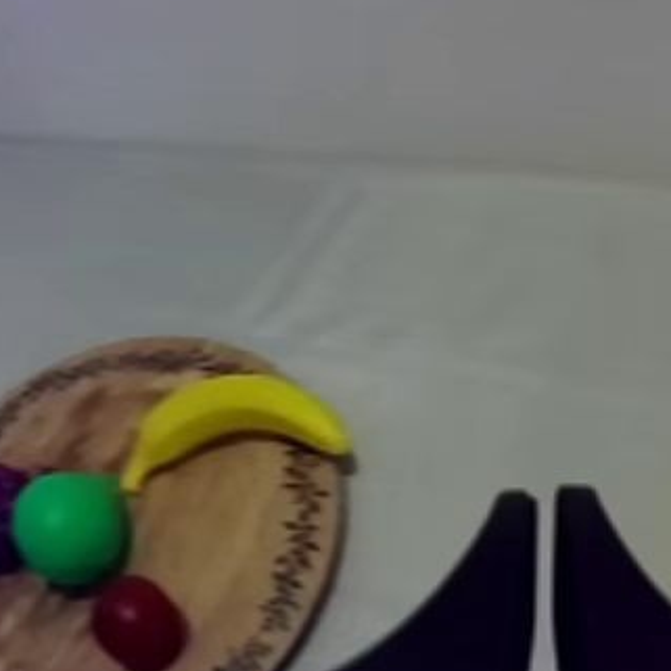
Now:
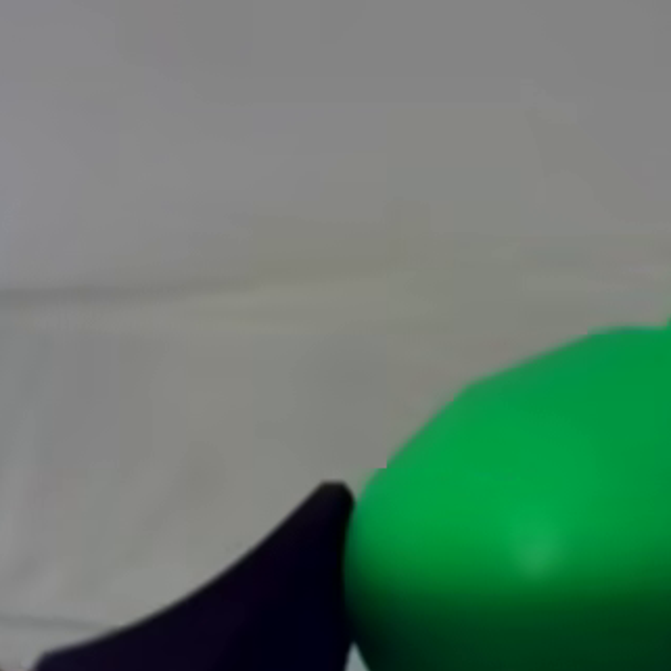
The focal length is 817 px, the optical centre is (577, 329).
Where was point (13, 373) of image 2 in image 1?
[331, 197]
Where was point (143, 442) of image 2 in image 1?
[446, 250]
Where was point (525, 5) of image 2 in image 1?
out of view
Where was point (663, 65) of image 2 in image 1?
out of view
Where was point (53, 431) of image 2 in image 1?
[365, 234]
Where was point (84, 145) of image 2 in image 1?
[449, 40]
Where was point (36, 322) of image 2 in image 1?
[355, 172]
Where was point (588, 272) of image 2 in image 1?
out of view
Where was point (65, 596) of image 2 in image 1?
[358, 332]
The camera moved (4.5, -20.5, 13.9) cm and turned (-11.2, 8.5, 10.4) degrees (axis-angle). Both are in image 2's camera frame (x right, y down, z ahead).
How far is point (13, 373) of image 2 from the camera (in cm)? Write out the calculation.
In image 1: (331, 197)
Lens distortion: too large to triangulate
Depth by eye ≈ 42.8 cm
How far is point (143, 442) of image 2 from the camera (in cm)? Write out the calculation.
In image 1: (446, 250)
Lens distortion: too large to triangulate
Depth by eye ≈ 40.7 cm
